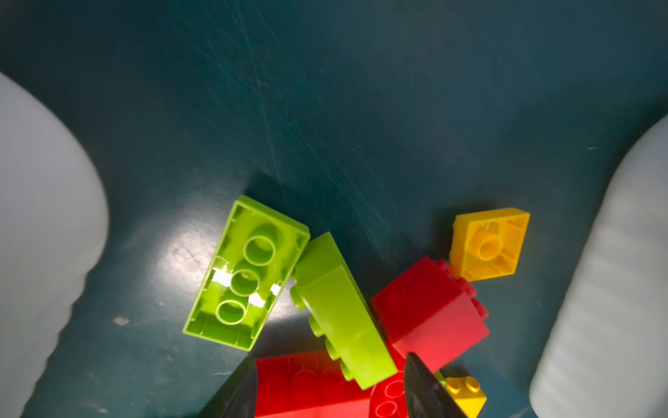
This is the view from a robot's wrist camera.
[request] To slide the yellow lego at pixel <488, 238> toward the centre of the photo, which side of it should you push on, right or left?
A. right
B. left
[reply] A.
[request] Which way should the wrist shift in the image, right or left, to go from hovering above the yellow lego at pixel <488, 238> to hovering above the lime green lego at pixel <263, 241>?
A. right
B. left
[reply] B.
